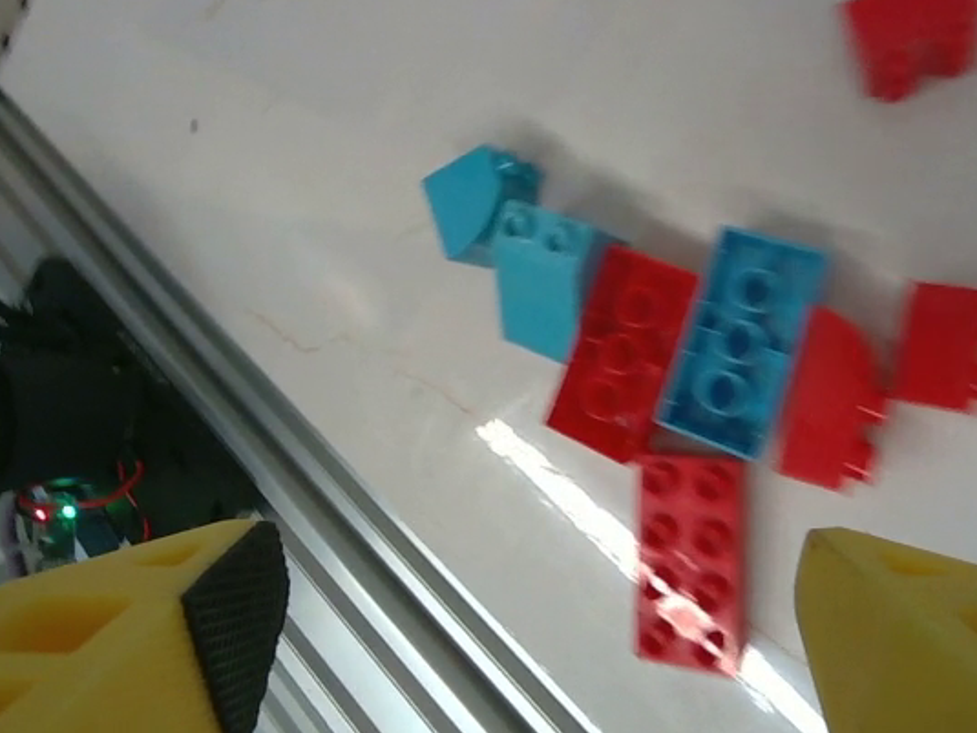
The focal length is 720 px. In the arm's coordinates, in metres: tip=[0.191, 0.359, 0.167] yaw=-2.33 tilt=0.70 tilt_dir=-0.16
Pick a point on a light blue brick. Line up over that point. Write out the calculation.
Light blue brick: pixel (733, 370)
Spot straight below the gripper: (726, 455)
Gap right in the image ≈ 0.001 m
Gap up in the image ≈ 0.025 m
Image right, in the arm's axes = (cos(yaw), sin(yaw)) = (cos(-2.33), sin(-2.33)) = (-0.688, -0.725)
Image up, in the arm's axes = (-sin(yaw), cos(yaw)) = (0.725, -0.688)
Move = gap right * image right + gap up * image up = 0.001 * (-0.688, -0.725) + 0.025 * (0.725, -0.688) = (0.017, -0.018) m
Target = tip + move = (0.191, 0.359) + (0.017, -0.018) = (0.208, 0.341) m
Distance to move = sqrt(0.017^2 + (-0.018)^2) = 0.025 m
Lined up before moving (within 0.02 m)? 0.025 >= 0.02, so no
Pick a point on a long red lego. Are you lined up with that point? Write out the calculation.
Long red lego: pixel (638, 302)
Spot straight below the gripper: (726, 455)
Gap right in the image ≈ -0.028 m
Gap up in the image ≈ 0.047 m
Image right, in the arm's axes = (cos(yaw), sin(yaw)) = (cos(-2.33), sin(-2.33)) = (-0.688, -0.725)
Image up, in the arm's axes = (-sin(yaw), cos(yaw)) = (0.725, -0.688)
Move = gap right * image right + gap up * image up = -0.028 * (-0.688, -0.725) + 0.047 * (0.725, -0.688) = (0.053, -0.012) m
Target = tip + move = (0.191, 0.359) + (0.053, -0.012) = (0.244, 0.347) m
Distance to move = sqrt(0.053^2 + (-0.012)^2) = 0.054 m
Lined up (within 0.02 m)? 0.054 >= 0.02, so no
